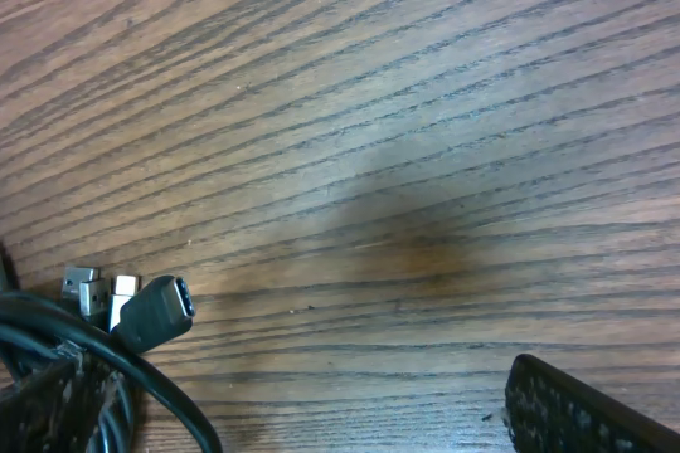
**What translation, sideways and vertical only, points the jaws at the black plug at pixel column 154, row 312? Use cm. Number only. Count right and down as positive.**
[-3.3, -1.9]

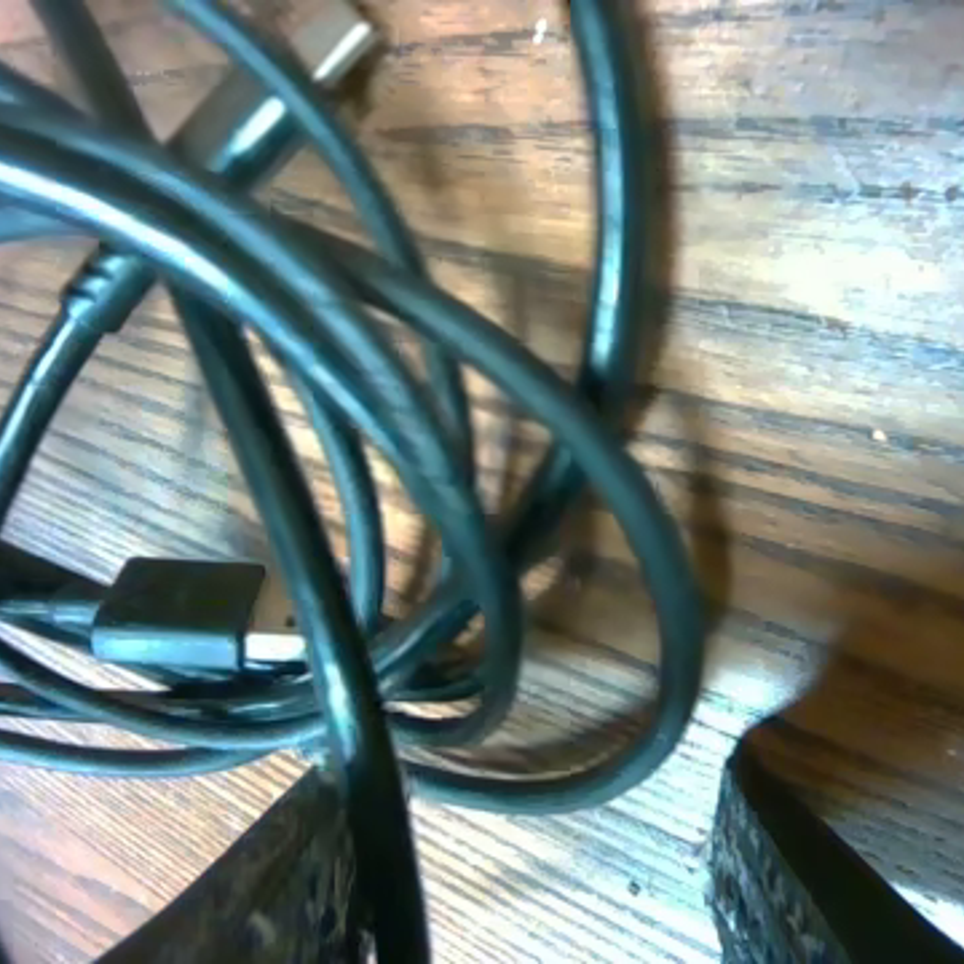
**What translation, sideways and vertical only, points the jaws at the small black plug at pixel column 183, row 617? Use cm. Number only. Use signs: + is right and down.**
[-4.7, -1.0]

